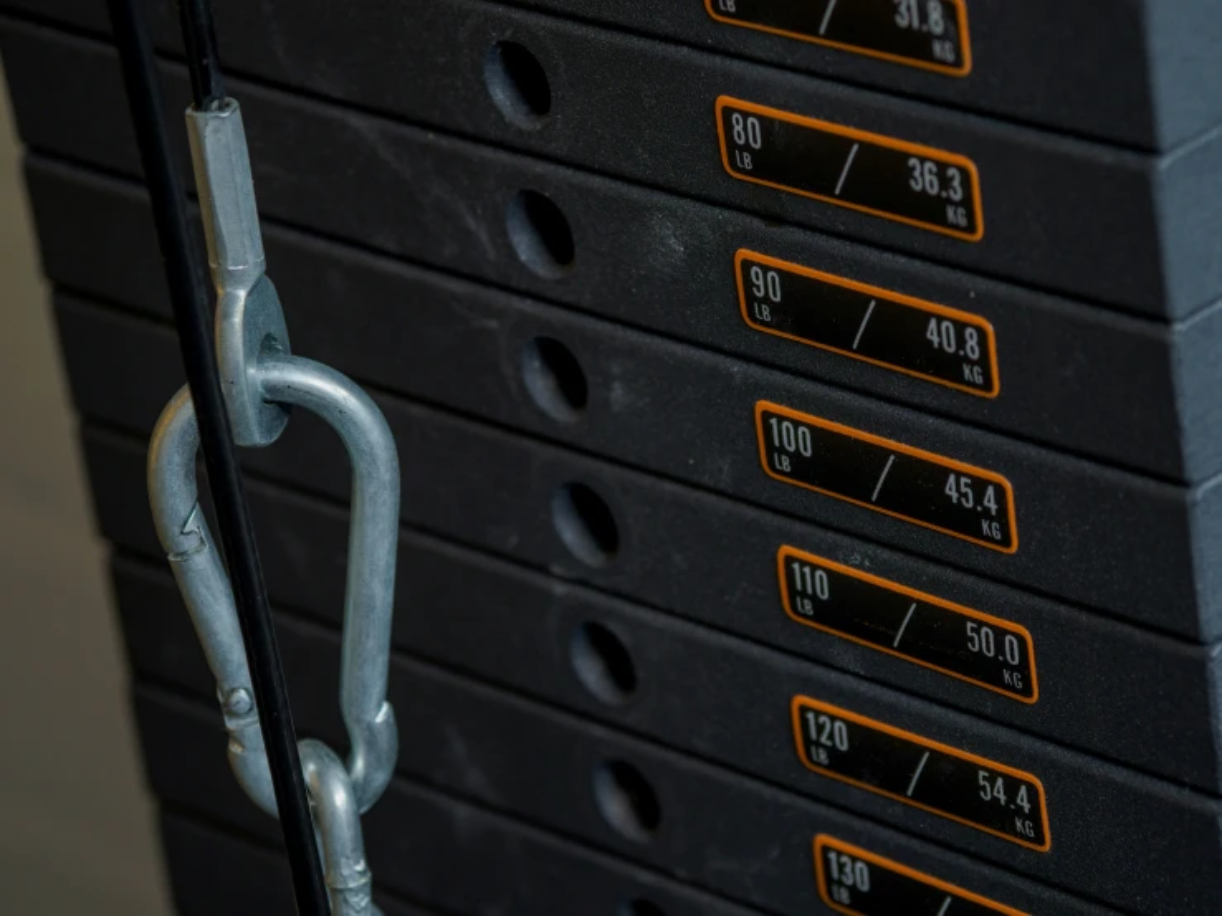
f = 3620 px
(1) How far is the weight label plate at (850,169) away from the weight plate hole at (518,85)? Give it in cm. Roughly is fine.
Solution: About 8 cm, straight-line.
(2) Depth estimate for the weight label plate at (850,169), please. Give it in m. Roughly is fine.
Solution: About 0.60 m from the camera.
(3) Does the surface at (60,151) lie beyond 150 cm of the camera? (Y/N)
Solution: N
